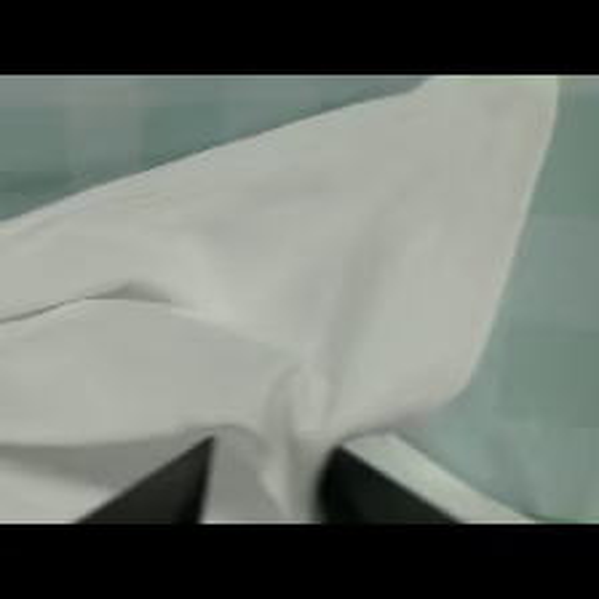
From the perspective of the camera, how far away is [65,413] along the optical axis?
26.1 cm

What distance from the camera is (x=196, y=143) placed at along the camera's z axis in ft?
0.87

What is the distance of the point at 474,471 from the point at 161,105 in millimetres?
208

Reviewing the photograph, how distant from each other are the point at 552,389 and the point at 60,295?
0.671 feet

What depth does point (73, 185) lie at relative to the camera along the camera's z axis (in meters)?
0.29

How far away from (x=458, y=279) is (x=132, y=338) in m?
0.13

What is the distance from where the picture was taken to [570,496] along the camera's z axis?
9.95 inches

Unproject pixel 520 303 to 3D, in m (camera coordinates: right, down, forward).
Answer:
(0.102, -0.012, 0.241)

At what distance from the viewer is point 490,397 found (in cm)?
25.5

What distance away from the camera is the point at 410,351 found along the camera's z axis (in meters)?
0.24

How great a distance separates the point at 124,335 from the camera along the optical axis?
0.26m

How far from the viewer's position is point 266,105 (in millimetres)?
251

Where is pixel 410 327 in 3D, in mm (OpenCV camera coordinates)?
(59, -2, 242)

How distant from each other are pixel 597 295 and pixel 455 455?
8.6cm

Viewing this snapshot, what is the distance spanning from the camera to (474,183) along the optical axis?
0.749ft

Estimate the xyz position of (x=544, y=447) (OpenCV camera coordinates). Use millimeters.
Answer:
(116, 47, 251)

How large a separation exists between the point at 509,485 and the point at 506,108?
0.499 ft

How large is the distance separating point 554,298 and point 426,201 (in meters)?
0.06
